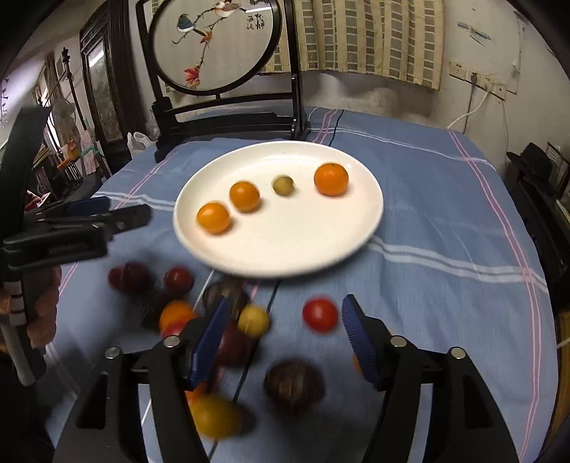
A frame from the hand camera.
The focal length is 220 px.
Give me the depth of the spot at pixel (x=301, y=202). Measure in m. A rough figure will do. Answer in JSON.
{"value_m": 0.28}
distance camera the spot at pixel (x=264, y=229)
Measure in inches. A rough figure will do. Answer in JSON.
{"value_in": 10}
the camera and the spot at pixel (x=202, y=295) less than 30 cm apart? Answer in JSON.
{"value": true}
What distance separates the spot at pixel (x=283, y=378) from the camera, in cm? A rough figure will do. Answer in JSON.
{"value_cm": 13}
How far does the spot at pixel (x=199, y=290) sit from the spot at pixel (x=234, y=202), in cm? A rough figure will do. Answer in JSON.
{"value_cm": 11}
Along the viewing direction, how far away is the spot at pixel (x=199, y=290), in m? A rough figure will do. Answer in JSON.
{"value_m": 0.21}
